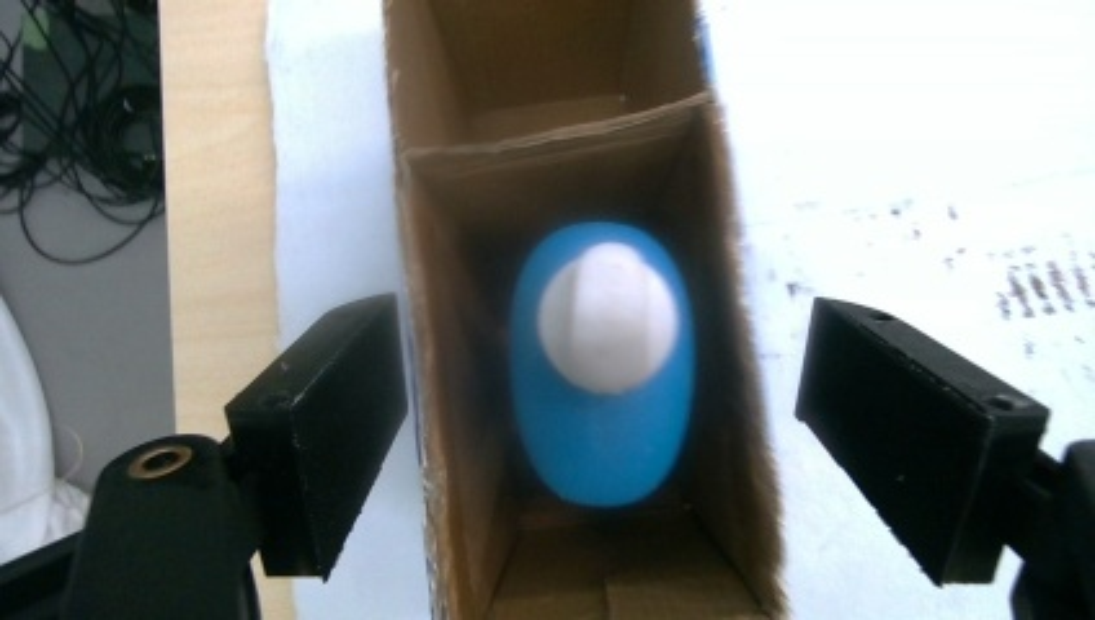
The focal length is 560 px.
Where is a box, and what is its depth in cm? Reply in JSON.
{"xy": [442, 388], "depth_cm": 16.1}
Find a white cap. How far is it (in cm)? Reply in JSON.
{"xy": [608, 316], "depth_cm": 12.3}
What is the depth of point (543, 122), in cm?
33.3
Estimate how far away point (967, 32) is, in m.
0.332
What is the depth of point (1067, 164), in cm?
31.8
